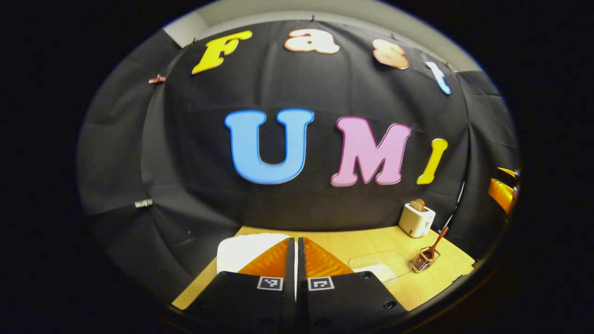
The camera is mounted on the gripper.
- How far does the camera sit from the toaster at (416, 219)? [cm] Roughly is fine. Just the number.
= 54
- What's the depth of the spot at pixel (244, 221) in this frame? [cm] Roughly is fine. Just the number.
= 69
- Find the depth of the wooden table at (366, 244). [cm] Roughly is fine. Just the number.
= 59
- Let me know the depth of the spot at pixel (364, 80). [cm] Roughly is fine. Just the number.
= 45
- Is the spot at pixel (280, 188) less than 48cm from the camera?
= no
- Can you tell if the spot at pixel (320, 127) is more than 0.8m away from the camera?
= no
